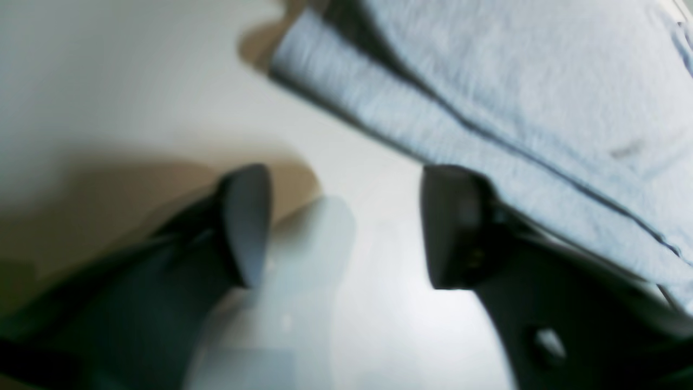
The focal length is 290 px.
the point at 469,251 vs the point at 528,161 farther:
The point at 528,161
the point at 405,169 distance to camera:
163 millimetres
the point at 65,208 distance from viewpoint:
109 millimetres
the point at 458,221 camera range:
79 millimetres
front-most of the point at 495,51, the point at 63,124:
The point at 63,124
